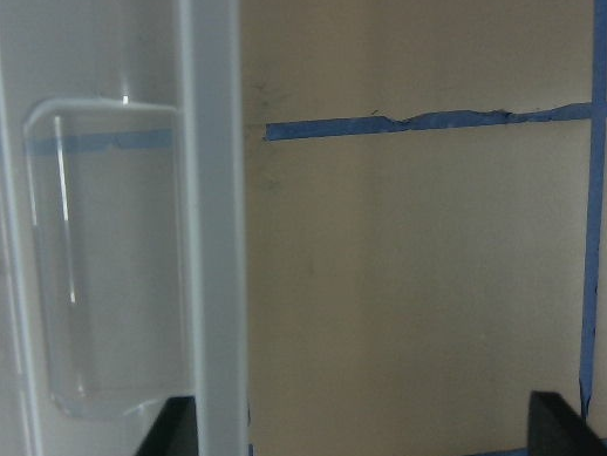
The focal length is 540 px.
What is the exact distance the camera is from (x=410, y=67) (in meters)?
0.32

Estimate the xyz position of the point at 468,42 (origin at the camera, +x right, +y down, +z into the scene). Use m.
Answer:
(0.100, -0.113, 0.323)

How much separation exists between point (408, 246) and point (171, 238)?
0.492ft

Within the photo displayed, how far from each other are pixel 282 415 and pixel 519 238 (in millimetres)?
198

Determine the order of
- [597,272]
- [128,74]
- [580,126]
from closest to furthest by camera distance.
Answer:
[128,74], [580,126], [597,272]

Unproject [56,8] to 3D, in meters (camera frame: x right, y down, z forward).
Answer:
(-0.138, -0.123, 0.303)

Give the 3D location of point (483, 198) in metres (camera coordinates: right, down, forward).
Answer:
(0.116, -0.019, 0.346)

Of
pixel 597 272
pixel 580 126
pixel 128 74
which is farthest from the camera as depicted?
pixel 597 272

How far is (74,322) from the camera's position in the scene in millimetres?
346

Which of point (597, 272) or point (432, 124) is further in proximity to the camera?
point (597, 272)

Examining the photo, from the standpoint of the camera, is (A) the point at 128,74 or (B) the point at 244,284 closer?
(A) the point at 128,74

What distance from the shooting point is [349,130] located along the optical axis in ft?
1.08

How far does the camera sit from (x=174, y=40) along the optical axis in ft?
1.02

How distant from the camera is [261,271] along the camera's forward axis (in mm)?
347

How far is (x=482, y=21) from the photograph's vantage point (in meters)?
0.32

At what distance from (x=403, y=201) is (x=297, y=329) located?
0.11m

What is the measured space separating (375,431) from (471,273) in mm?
129

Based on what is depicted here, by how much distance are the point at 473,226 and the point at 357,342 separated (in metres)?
0.11

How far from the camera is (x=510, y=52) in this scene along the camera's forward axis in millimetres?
326

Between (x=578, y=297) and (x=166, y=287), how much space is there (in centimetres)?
27.6

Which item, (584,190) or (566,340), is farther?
(566,340)

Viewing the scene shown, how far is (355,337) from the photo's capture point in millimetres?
362

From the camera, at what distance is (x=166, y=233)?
337 mm
